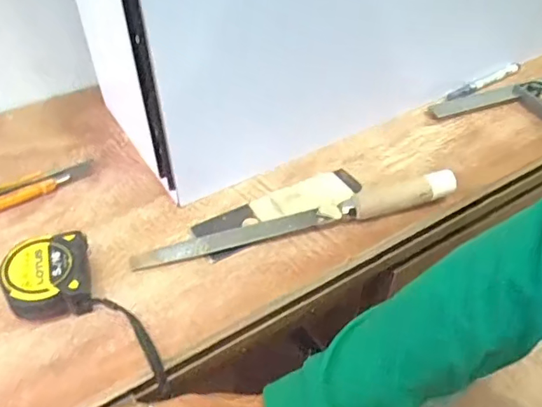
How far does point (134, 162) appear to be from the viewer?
55.2cm

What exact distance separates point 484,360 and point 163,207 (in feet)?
1.06

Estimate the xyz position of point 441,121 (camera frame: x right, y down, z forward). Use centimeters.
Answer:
(21.1, -10.2, 60.5)

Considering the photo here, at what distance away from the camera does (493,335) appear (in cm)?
32.3

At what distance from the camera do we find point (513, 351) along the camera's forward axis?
1.079 feet

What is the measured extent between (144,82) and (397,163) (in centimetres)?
29.2

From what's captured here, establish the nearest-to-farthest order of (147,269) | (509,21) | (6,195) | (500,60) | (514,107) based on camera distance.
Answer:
(147,269)
(6,195)
(514,107)
(509,21)
(500,60)

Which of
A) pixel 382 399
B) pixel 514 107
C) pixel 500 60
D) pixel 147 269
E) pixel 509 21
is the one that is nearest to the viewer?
pixel 382 399

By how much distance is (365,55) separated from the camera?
2.612ft

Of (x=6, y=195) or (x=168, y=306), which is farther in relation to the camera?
(x=6, y=195)

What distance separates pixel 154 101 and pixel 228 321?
19.6 cm

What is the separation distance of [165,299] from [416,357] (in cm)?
21.0

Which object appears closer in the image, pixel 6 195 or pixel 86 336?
pixel 86 336

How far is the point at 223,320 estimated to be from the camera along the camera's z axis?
413mm

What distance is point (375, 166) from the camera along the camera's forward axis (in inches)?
21.73

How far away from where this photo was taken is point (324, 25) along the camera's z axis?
0.72 meters

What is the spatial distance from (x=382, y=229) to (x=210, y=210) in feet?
0.57

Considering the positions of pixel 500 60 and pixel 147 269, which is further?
pixel 500 60

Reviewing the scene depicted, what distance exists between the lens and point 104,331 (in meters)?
0.40

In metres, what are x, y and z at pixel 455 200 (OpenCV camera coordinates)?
(0.193, -0.004, 0.512)

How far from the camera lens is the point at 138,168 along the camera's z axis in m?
0.55

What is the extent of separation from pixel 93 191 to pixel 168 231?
0.10 metres

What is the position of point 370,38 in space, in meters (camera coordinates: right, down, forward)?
(0.153, -0.253, 0.753)
